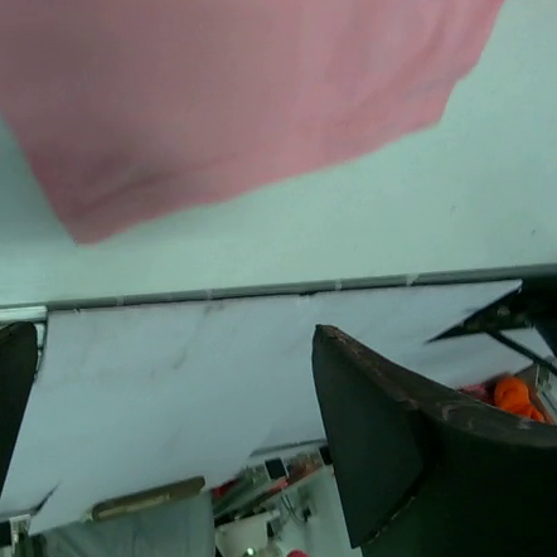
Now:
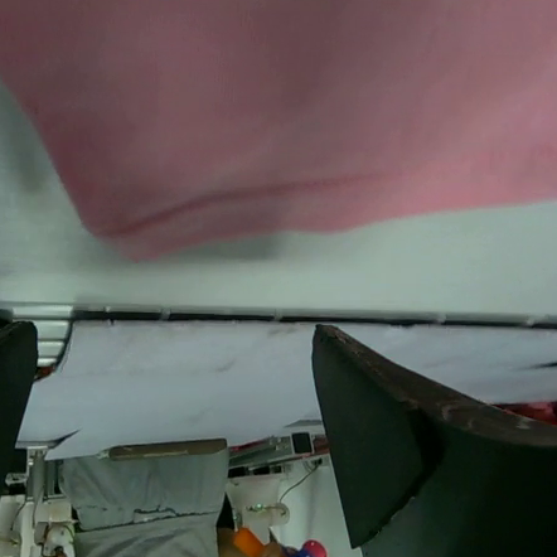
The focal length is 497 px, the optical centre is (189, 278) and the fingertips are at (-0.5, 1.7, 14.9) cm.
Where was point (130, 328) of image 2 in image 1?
[93, 316]
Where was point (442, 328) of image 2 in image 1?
[340, 294]
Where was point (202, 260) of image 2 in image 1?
[138, 242]
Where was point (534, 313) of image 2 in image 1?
[410, 273]
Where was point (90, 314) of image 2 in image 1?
[60, 306]
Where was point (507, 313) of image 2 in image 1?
[389, 275]
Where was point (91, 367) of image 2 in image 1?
[66, 369]
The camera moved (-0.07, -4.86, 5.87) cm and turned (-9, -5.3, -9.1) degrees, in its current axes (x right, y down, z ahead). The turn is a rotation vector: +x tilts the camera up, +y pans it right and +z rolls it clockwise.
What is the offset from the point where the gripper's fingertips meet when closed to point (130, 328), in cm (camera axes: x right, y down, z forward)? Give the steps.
In image 1: (93, 316)
Lens distortion: small
Without the rotation = (93, 316) rotated by (9, 5.3, 9.1) degrees = (141, 226)
Disparity in y = 226 − 328 = -102 px
Pixels from centre = 226 − 278 = -52 px
Depth = (focal length × move down − pixels from centre × move ahead) ÷ disparity = (497 × (-4.86) − (-52) × 5.87) ÷ (-102) = (-2415.42 − (-305.24)) ÷ (-102) = -2110.18 ÷ (-102) = 20.7 cm
Right of the camera = (x − centre x) × depth ÷ focal length = (130 − 189) × 20.7 ÷ 497 = -2.5 cm
Down from the camera = (y − centre y) × depth ÷ focal length = (328 − 278) × 20.7 ÷ 497 = 2.1 cm
Offset = (right, down, depth) − fingertips = (-2.5, 2.1, 20.7) − (-0.5, 1.7, 14.9) = (-2.0, 0.4, 5.8) cm
Is that point where the fingertips would close? no
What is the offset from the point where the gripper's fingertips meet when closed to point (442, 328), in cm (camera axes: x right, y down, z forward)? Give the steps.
In image 1: (340, 294)
Lens distortion: small
Without the rotation = (340, 294) rotated by (9, 5.3, 9.1) degrees = (394, 244)
Disparity in y = 244 − 328 = -84 px
Pixels from centre = 244 − 278 = -34 px
Depth = (focal length × move down − pixels from centre × move ahead) ÷ disparity = (497 × (-4.86) − (-34) × 5.87) ÷ (-84) = (-2415.42 − (-199.58)) ÷ (-84) = -2215.84 ÷ (-84) = 26.4 cm
Right of the camera ≈ 13.6 cm
Down from the camera ≈ 2.7 cm
Offset = (right, down, depth) − fingertips = (13.6, 2.7, 26.4) − (-0.5, 1.7, 14.9) = (14.1, 1.0, 11.5) cm
Is that point where the fingertips would close? no
